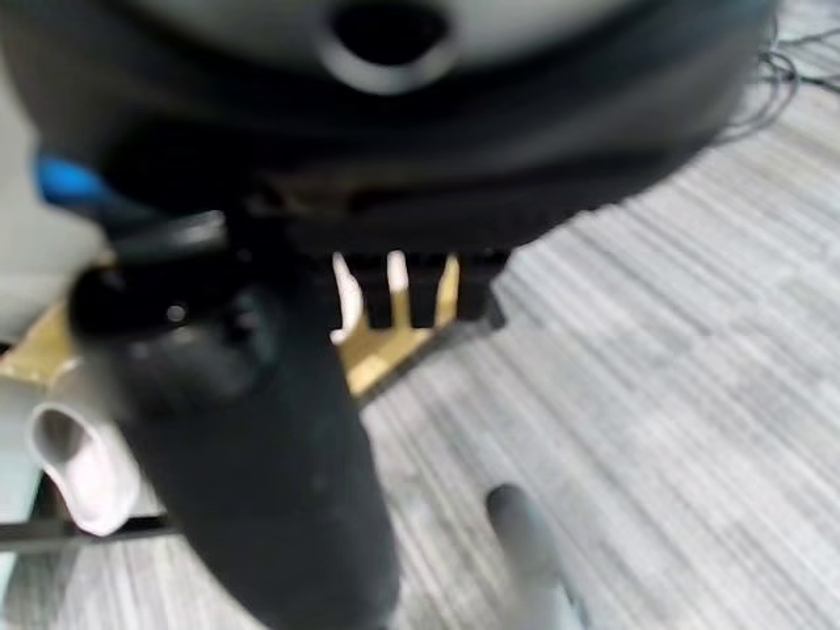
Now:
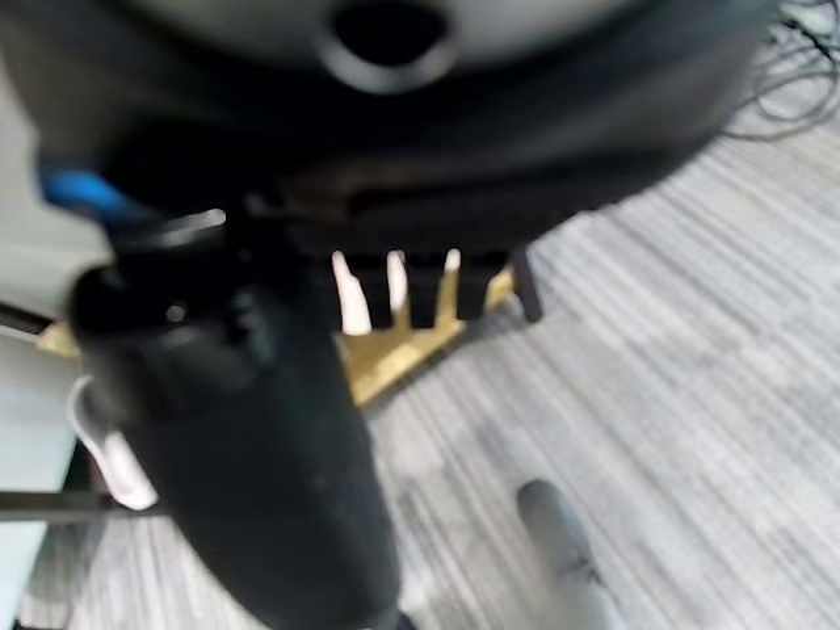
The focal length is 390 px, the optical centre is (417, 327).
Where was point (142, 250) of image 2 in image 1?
on the gripper
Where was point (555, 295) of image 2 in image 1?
[518, 302]
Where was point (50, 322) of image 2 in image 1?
[8, 347]
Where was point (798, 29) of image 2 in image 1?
hidden
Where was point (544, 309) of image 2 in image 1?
[506, 315]
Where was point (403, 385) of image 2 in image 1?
[374, 394]
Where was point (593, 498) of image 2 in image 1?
[558, 499]
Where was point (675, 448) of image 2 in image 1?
[633, 447]
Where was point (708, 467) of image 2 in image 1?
[664, 465]
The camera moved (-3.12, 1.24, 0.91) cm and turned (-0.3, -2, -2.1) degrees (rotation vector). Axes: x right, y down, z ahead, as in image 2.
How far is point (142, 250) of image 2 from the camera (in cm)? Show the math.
Same point in image 1: it moves with the camera, so can't triangulate
Depth ≈ 5.3 cm
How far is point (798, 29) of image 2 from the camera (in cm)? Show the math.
Same point in image 1: hidden, so can't triangulate
Depth ≈ 56.9 cm
